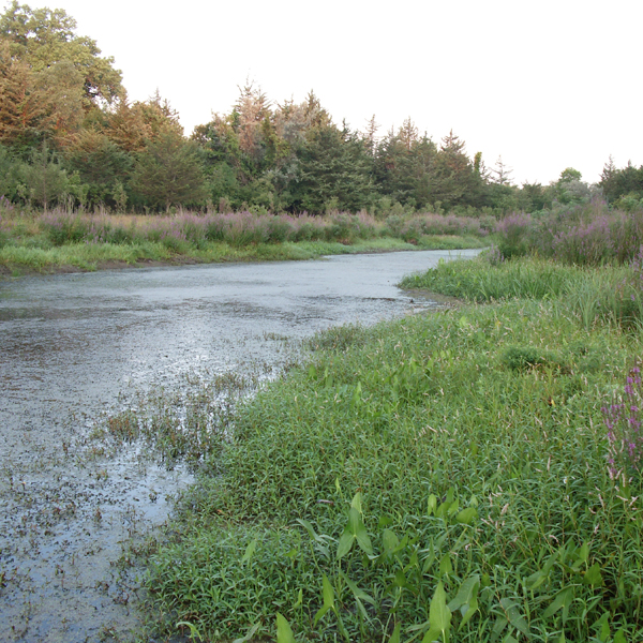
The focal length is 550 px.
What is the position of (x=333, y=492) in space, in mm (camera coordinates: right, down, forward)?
(53, 736, 2359)

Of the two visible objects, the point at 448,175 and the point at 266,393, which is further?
the point at 448,175

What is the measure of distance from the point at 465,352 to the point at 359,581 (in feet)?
7.76

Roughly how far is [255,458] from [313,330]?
11.1 ft

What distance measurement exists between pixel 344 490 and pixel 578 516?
0.89 metres

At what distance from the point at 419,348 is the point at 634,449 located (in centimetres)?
231

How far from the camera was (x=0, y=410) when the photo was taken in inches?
137

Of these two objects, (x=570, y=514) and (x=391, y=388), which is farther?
(x=391, y=388)

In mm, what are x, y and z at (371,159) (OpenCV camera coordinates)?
(4571, -14892, 50250)

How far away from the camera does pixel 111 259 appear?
41.3 feet

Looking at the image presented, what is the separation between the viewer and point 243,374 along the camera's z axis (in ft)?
14.3

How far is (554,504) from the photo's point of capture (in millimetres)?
1941

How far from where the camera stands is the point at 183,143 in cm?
3111

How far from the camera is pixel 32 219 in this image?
1302 cm

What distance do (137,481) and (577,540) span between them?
1.92m

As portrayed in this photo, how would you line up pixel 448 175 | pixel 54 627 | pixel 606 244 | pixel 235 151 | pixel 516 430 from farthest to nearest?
pixel 448 175
pixel 235 151
pixel 606 244
pixel 516 430
pixel 54 627

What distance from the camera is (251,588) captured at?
1.81m

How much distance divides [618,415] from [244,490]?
5.18 feet

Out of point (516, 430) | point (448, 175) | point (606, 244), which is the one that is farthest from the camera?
point (448, 175)

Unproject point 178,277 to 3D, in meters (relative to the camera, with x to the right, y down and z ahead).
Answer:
(-2.93, -0.91, 11.22)

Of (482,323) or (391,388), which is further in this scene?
(482,323)

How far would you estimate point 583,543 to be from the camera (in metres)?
1.66

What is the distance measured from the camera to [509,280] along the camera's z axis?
24.1 ft
